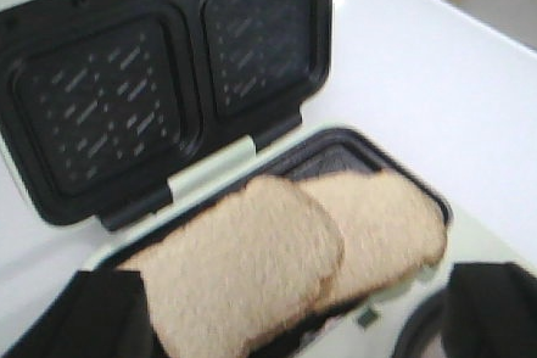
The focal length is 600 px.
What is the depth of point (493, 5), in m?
1.281
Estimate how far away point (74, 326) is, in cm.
9.4
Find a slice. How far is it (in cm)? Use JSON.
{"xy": [241, 273], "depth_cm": 38.0}
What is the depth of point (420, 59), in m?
0.667
